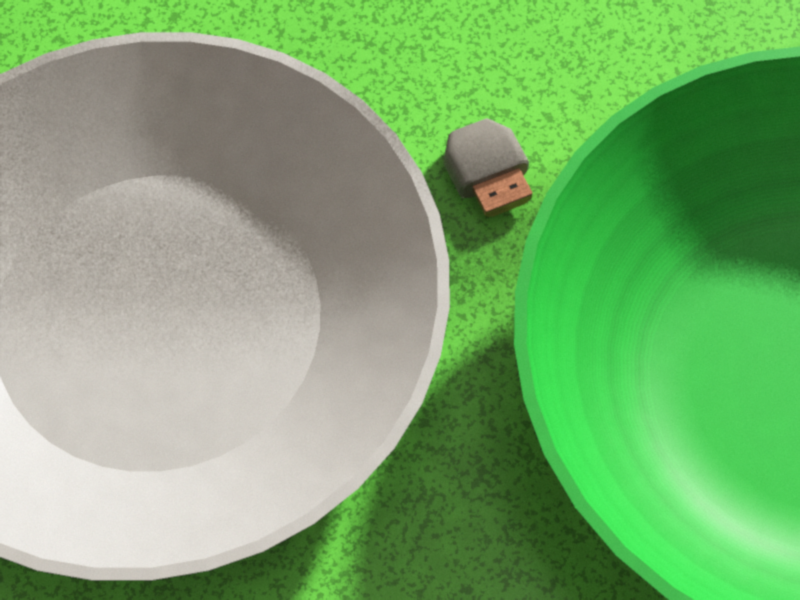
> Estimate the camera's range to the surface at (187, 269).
43.1 centimetres
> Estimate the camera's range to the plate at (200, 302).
42.6 centimetres
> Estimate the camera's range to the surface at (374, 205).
42.5 centimetres
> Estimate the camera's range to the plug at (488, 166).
43.8 centimetres
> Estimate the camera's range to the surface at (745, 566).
38.6 centimetres
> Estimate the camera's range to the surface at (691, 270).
42.8 centimetres
